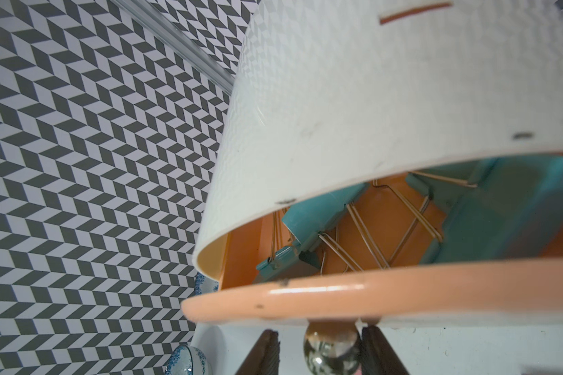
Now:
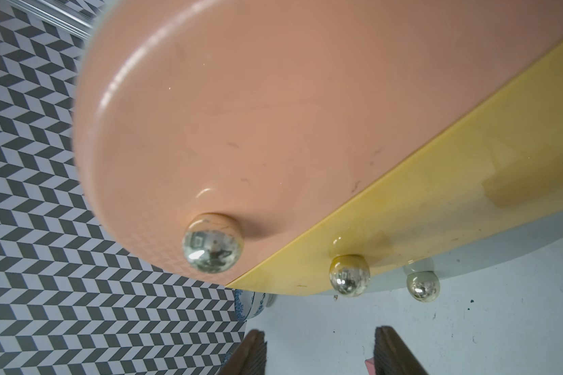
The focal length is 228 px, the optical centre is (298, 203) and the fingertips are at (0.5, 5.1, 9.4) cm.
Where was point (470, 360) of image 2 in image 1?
[442, 369]
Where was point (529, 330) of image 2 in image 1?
[489, 350]
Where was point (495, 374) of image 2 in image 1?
out of view
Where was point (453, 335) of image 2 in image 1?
[428, 348]
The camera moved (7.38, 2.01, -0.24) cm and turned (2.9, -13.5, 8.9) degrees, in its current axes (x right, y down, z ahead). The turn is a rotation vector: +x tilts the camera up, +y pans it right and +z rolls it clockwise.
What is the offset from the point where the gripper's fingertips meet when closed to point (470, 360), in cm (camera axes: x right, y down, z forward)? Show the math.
Match in image 1: (442, 369)
Lens distortion: small
Corrected for the turn = (442, 369) rotated by (-2.9, 13.5, -8.9) degrees = (577, 394)
Disparity in x = 577 - 470 = 107 px
Pixels from centre = 577 - 298 = 279 px
Depth = (focal length * move right - pixels from centre * move ahead) / disparity = (228 * 7.38 - 279 * (-0.24)) / 107 = (1682.64 - (-66.96)) / 107 = 1749.6 / 107 = 16.4 cm
Right of the camera: about 12.4 cm
Down from the camera: about 10.6 cm
From the fingertips = (right, down, depth) - fingertips = (12.4, 10.6, 16.4) - (0.5, 5.1, 9.4) = (11.9, 5.5, 7.0) cm
Between the fingers? no
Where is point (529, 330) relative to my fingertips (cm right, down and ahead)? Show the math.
Match in image 1: (489, 350)
Lens distortion: small
Corrected for the turn = (489, 350) rotated by (-2.9, 13.5, -8.9) degrees = (650, 369)
Disparity in x = 650 - 529 = 121 px
Pixels from centre = 650 - 298 = 352 px
Depth = (focal length * move right - pixels from centre * move ahead) / disparity = (228 * 7.38 - 352 * (-0.24)) / 121 = (1682.64 - (-84.48)) / 121 = 1767.12 / 121 = 14.6 cm
Right of the camera: about 14.8 cm
Down from the camera: about 7.7 cm
From the fingertips = (right, down, depth) - fingertips = (14.8, 7.7, 14.6) - (0.5, 5.1, 9.4) = (14.3, 2.6, 5.2) cm
Between the fingers? no
